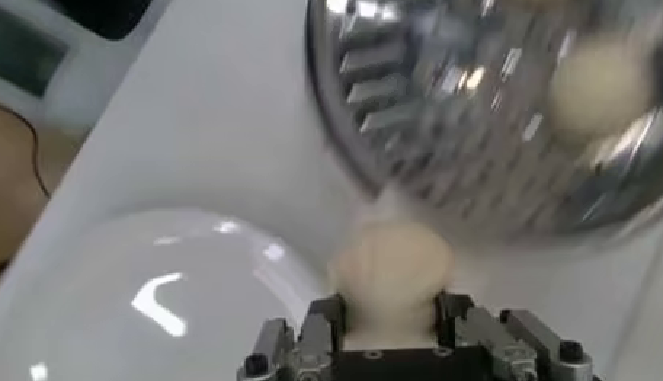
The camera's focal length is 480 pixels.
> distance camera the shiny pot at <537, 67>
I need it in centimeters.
Roughly 36.8 centimeters
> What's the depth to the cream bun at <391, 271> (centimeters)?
Roughly 22.5 centimeters
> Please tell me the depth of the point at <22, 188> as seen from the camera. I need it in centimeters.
Roughly 112.0 centimeters
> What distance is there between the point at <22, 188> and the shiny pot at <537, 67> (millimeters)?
Roughly 1143 millimeters
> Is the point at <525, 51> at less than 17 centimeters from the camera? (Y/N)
N
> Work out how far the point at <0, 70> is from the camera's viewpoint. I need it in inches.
Roughly 36.4 inches
